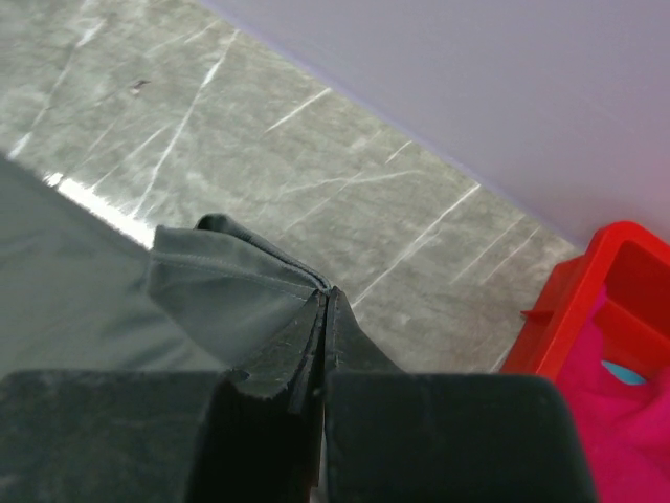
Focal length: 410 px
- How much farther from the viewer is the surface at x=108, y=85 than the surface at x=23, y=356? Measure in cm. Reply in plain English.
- The surface at x=108, y=85 is farther by 4.3 cm.
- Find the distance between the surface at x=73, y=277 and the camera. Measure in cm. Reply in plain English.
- Its depth is about 29.2 cm.
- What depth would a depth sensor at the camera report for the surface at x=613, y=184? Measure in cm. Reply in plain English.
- About 27.5 cm from the camera.
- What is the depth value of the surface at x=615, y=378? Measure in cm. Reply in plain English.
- The depth is 31.8 cm.
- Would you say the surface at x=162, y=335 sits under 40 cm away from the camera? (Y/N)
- Y.
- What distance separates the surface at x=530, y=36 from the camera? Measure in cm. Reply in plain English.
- Somewhere near 21.9 cm.
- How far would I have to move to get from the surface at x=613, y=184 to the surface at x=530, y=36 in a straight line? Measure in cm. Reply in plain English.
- About 12.2 cm, straight-line.
